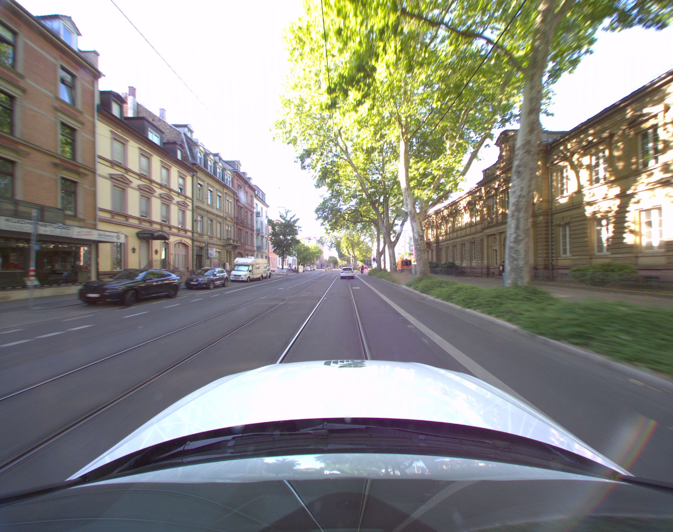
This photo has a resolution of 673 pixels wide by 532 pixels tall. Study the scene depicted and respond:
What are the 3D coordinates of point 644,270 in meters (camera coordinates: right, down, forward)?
(16.09, 0.33, 13.35)

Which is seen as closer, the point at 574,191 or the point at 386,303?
the point at 386,303

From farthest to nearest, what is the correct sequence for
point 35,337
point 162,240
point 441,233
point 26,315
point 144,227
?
1. point 441,233
2. point 162,240
3. point 144,227
4. point 26,315
5. point 35,337

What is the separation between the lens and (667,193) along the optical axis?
40.3 feet

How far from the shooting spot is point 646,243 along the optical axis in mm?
13801

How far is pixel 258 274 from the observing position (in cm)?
3089

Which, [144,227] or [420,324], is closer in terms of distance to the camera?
[420,324]

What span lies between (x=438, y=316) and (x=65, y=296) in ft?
63.3

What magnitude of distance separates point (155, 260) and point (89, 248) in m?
5.92

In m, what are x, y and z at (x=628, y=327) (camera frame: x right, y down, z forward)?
(4.74, 1.03, 4.15)

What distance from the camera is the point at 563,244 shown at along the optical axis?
18680 millimetres

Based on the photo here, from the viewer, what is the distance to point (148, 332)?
19.7 ft

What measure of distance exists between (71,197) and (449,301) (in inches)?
944

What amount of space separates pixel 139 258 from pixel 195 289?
5.71 meters

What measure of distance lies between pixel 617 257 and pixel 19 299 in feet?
107

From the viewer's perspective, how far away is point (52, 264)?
15.6m

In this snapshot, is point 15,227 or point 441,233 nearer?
point 15,227

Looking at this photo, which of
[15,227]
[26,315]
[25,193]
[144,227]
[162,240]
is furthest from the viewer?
[162,240]

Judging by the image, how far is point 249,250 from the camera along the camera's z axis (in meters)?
45.8

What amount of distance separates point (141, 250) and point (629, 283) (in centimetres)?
3359

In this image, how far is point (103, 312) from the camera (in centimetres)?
1008

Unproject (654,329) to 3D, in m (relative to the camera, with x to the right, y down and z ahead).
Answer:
(4.89, 1.01, 3.93)

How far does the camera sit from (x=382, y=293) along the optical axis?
13610 mm
